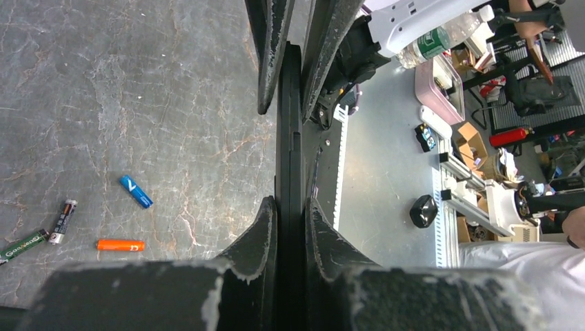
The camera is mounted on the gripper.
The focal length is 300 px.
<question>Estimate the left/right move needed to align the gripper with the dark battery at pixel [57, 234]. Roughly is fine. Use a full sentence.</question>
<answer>Measured left/right from the fingertips, the dark battery at pixel [57, 234] sits 220 mm to the left.</answer>
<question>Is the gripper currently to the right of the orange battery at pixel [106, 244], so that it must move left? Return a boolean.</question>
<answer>true</answer>
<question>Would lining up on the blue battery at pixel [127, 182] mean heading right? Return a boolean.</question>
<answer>false</answer>
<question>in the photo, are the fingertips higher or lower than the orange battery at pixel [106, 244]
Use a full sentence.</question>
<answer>The fingertips are higher in the photo.</answer>
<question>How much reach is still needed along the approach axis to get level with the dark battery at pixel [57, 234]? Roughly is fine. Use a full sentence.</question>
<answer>The along-axis distance from the fingertips to the dark battery at pixel [57, 234] works out to 46 mm.</answer>
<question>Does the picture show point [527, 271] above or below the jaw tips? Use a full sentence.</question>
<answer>Point [527, 271] appears below the jaw tips in the picture.</answer>
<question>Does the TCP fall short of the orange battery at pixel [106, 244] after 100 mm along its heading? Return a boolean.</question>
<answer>false</answer>
